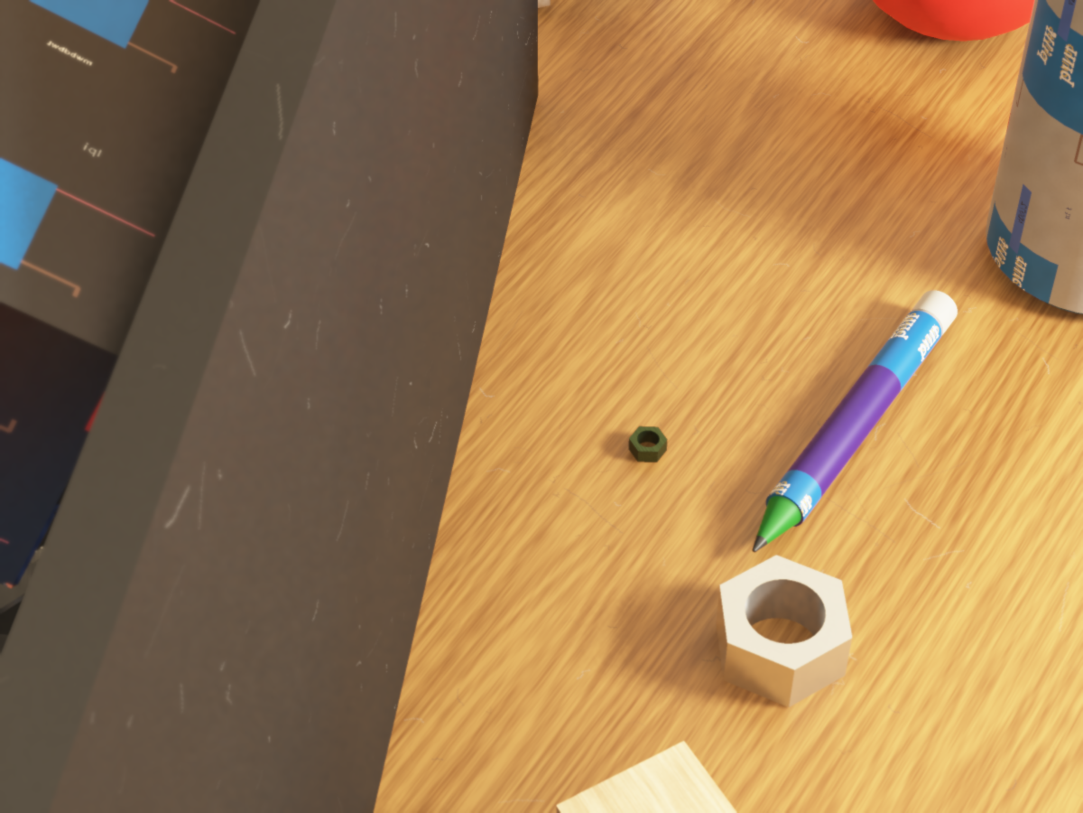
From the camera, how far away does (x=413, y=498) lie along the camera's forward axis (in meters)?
0.518

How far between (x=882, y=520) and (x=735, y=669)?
0.072m

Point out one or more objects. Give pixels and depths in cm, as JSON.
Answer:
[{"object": "nut", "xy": [650, 437], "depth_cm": 58.8}]

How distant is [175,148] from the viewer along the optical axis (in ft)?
1.225

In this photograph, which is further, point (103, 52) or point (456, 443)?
point (456, 443)

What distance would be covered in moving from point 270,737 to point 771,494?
22.2cm

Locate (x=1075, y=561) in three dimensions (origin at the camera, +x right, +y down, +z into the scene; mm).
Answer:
(147, 43, 560)

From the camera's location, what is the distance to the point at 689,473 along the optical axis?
582 mm

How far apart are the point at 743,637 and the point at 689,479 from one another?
2.79 inches

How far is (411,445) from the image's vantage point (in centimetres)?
50.5

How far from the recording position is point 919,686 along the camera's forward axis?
1.745 feet

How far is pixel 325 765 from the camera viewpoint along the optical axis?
0.435 meters

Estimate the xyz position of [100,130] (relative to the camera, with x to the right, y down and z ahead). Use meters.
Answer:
(-0.079, -0.050, 0.365)

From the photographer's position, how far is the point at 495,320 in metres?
0.624

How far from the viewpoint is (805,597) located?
536 mm

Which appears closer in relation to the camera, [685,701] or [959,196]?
[685,701]

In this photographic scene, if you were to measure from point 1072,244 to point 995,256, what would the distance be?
35mm
